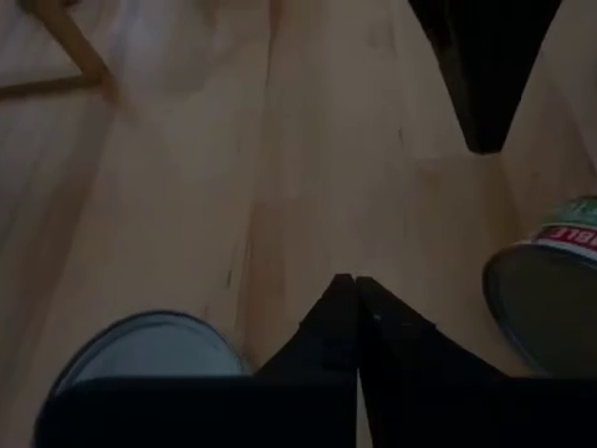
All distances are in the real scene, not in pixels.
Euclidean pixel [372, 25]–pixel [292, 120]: 10.4 centimetres
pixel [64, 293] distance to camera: 23.0 centimetres
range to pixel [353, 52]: 28.3 centimetres
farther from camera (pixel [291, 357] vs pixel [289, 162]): Pixel [289, 162]
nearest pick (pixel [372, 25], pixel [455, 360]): Pixel [455, 360]
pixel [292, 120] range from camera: 26.2 centimetres
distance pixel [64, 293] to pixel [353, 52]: 23.8 centimetres
